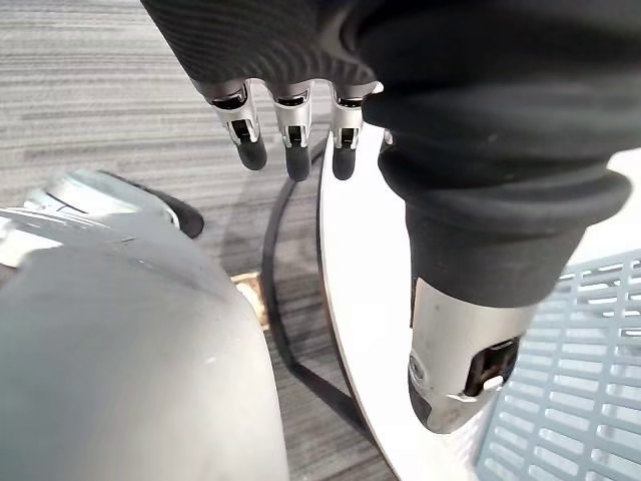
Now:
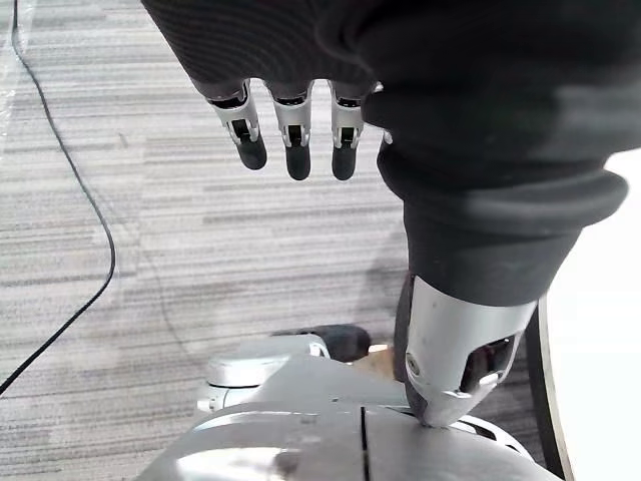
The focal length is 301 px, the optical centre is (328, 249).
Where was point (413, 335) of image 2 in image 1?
on the gripper
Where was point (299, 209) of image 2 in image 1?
[151, 141]
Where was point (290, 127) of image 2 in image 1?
on the gripper
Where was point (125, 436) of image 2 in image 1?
out of view
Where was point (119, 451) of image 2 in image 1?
out of view
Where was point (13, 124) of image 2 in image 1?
out of view
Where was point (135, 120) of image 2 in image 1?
out of view
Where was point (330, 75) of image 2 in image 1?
on the gripper
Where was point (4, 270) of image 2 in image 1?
out of view
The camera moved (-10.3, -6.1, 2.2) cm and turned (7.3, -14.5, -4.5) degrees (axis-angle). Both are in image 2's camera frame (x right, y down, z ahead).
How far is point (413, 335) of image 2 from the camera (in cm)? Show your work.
Same point in image 1: it moves with the camera, so can't triangulate
Depth ≈ 8.2 cm
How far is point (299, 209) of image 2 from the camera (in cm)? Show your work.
Same point in image 1: (151, 141)
Lens distortion: small
Without the rotation = (151, 141) rotated by (-7.3, 14.5, 4.5) degrees = (252, 182)
Parallax in x = 252 - 299 = -47 px
Pixels from centre = 252 - 328 = -76 px
Depth = (focal length × move right - pixels from centre × move ahead) / parallax = (301 × (-10.3) - (-76) × 2.2) / (-47) = (-3100.3 - (-167.2)) / (-47) = -2933.1 / (-47) = 62.4 cm
